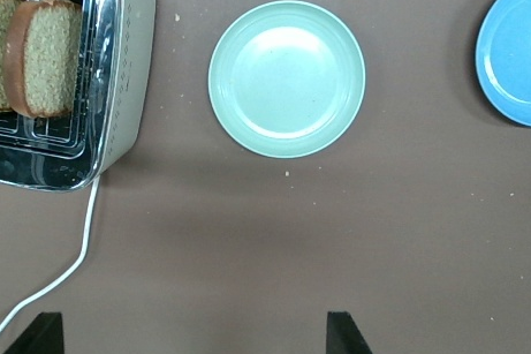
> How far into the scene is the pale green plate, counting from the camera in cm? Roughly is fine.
58 centimeters
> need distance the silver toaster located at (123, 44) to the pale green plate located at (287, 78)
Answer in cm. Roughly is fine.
23 centimeters
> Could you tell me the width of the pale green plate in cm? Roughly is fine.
20 centimeters
